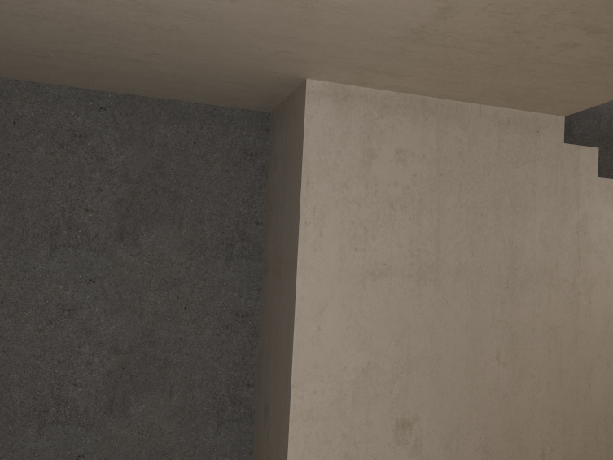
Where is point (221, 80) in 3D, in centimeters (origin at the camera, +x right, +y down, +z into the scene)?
(-46, -80, 393)

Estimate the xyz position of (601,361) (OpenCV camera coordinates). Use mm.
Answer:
(1764, 784, 4220)

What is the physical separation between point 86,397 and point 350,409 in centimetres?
154

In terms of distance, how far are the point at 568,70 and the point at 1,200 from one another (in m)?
3.08

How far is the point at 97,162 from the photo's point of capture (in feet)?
14.0

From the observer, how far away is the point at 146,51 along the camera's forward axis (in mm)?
3525

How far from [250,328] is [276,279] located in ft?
1.59

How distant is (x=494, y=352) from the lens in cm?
402

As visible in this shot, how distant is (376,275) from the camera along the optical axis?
3.85 metres

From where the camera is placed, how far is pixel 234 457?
437cm

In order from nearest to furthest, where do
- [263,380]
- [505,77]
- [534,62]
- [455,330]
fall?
[534,62] → [505,77] → [455,330] → [263,380]

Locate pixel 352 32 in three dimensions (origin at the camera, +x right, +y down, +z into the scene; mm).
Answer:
(195, -837, 3090)

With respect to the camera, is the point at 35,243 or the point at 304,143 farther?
the point at 35,243

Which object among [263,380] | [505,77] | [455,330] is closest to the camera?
[505,77]

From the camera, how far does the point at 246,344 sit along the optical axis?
14.5ft

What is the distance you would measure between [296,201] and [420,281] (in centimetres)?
81

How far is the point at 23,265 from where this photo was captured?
411 centimetres

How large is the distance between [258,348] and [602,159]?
2.91 metres

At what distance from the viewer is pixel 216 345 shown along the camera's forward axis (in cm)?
438

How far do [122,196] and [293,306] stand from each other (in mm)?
1288

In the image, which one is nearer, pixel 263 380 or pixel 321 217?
pixel 321 217

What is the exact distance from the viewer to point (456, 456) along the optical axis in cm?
391

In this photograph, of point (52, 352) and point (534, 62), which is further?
point (52, 352)
